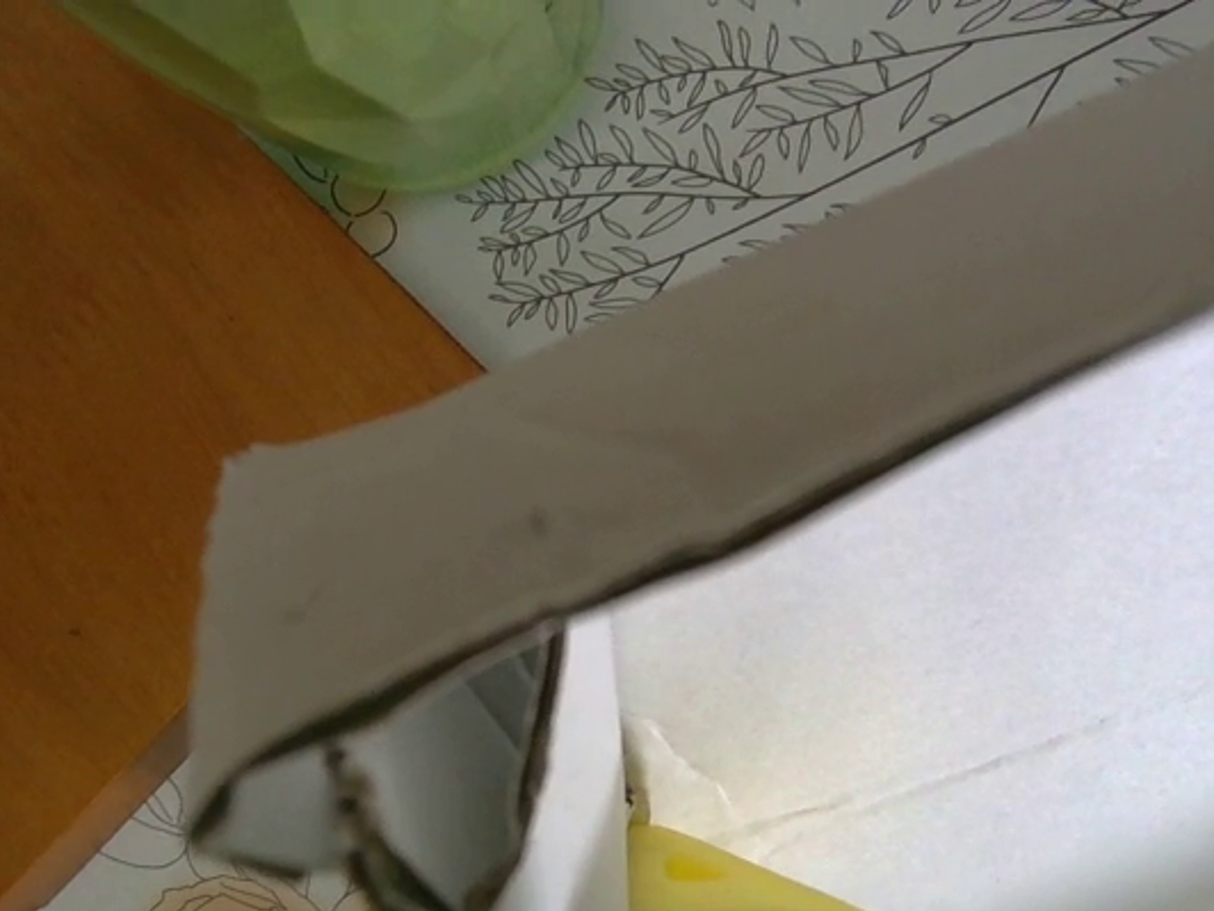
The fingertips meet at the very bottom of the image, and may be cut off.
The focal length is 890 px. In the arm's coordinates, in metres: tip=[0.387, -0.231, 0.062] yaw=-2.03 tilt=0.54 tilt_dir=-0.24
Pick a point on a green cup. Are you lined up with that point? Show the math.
Green cup: pixel (407, 81)
Spot straight below the gripper: (638, 816)
Offset right in the image: about -0.022 m
Offset up in the image: about 0.090 m
Image right, in the arm's axes = (cos(yaw), sin(yaw)) = (cos(-2.03), sin(-2.03)) = (-0.443, -0.896)
Image up, in the arm's axes = (-sin(yaw), cos(yaw)) = (0.896, -0.443)
Move = offset right * image right + offset up * image up = -0.022 * (-0.443, -0.896) + 0.090 * (0.896, -0.443) = (0.090, -0.020) m
Goal = tip + move = (0.387, -0.231) + (0.090, -0.020) = (0.477, -0.251) m
Length of the move = sqrt(0.090^2 + (-0.020)^2) = 0.092 m
Lined up (within 0.02 m)? 0.092 >= 0.02, so no
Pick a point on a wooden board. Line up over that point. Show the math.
Wooden board: pixel (65, 412)
Spot straight below the gripper: (638, 816)
Offset right in the image: about -0.086 m
Offset up in the image: about 0.059 m
Image right, in the arm's axes = (cos(yaw), sin(yaw)) = (cos(-2.03), sin(-2.03)) = (-0.443, -0.896)
Image up, in the arm's axes = (-sin(yaw), cos(yaw)) = (0.896, -0.443)
Move = offset right * image right + offset up * image up = -0.086 * (-0.443, -0.896) + 0.059 * (0.896, -0.443) = (0.091, 0.051) m
Goal = tip + move = (0.387, -0.231) + (0.091, 0.051) = (0.478, -0.180) m
Length of the move = sqrt(0.091^2 + 0.051^2) = 0.104 m
Lined up before the move (within 0.02 m)? 0.104 >= 0.02, so no
